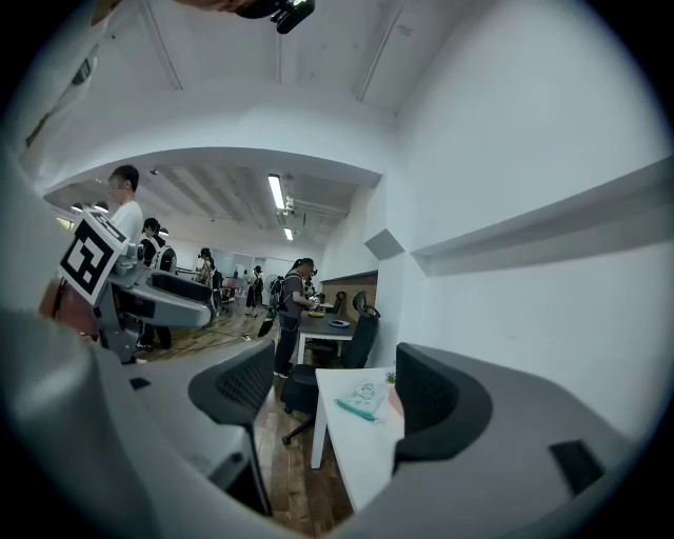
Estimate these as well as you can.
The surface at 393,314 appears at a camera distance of 104.8cm.
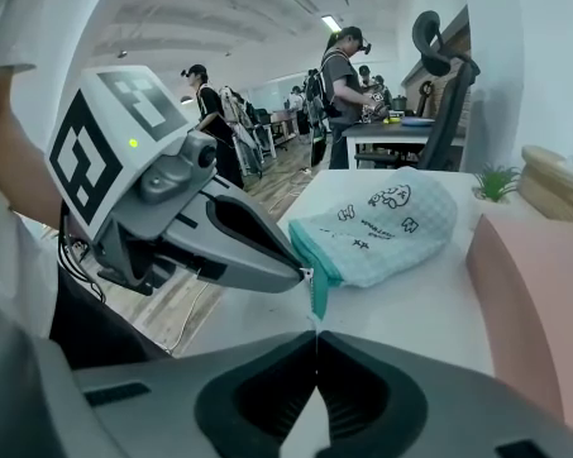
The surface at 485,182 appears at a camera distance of 15.5cm.
